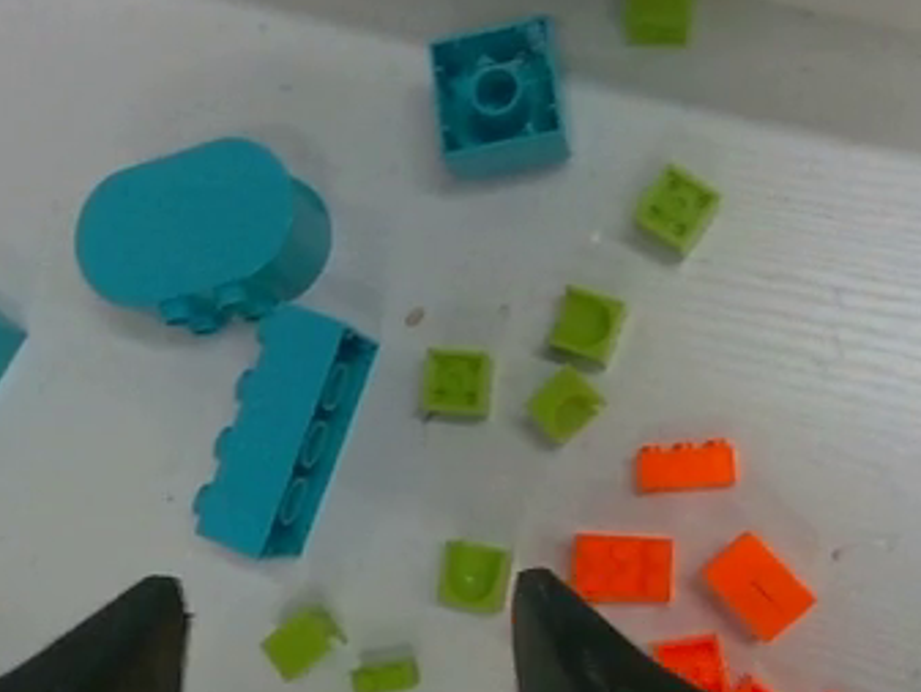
> Moving the stray green brick near column 673, row 214 away from the photo's centre by pushing: which side is the pusher on, left or right?
left
> Which way should the stray green brick near column 673, row 214 slide to reach the nearer side edge of the photo, right or left?
right
